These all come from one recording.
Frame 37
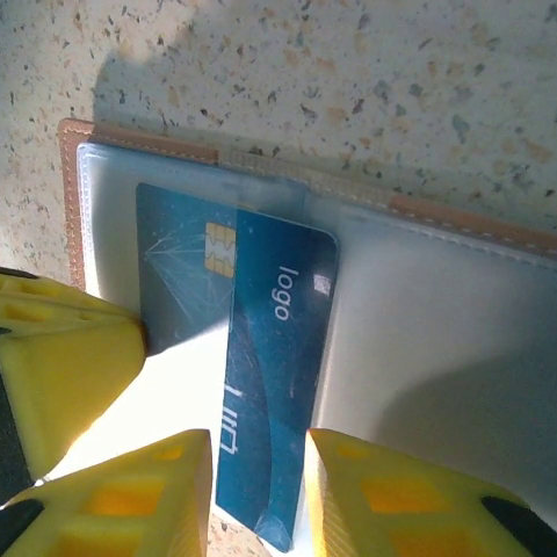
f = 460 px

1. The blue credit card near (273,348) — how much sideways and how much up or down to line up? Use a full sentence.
To line the gripper up with the blue credit card near (273,348), it should move 0.004 m to the right and 0.011 m up.
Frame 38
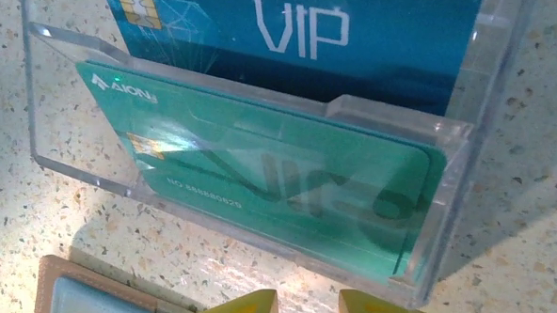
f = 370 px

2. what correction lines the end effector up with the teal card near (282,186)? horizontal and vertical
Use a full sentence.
The lateral and vertical move bringing the gripper in line with the teal card near (282,186) is 0.006 m to the left and 0.029 m up.
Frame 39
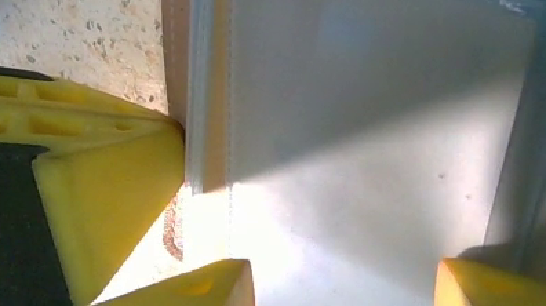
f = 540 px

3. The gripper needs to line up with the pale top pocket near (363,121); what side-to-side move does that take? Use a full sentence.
Lining my fingers up with the pale top pocket near (363,121) takes a sideways move of 0.003 m to the right.
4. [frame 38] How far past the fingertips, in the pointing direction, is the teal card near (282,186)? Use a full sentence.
Looking down the gripper's axis, the fingertips are behind the teal card near (282,186) by 0.011 m.
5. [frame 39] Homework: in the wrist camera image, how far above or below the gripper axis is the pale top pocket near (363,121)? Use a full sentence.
The gripper's vertical error to the pale top pocket near (363,121), expressed in its own frame, is 0.027 m up.
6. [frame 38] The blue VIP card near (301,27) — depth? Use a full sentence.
The camera is separated from the blue VIP card near (301,27) by 0.071 m.
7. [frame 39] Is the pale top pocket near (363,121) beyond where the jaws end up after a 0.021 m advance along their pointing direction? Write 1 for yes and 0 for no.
0
